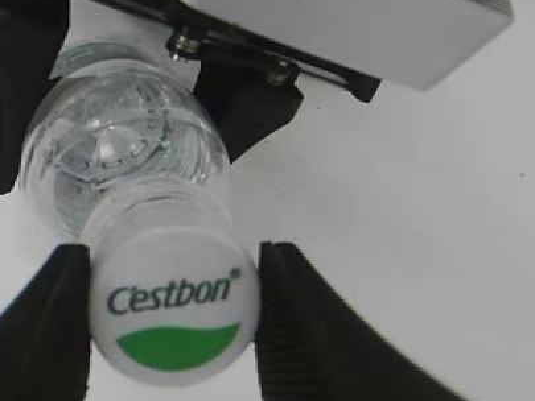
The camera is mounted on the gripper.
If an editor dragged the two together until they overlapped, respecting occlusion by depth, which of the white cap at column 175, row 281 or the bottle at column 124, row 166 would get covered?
The bottle.
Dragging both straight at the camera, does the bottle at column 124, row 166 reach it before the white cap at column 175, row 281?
No.
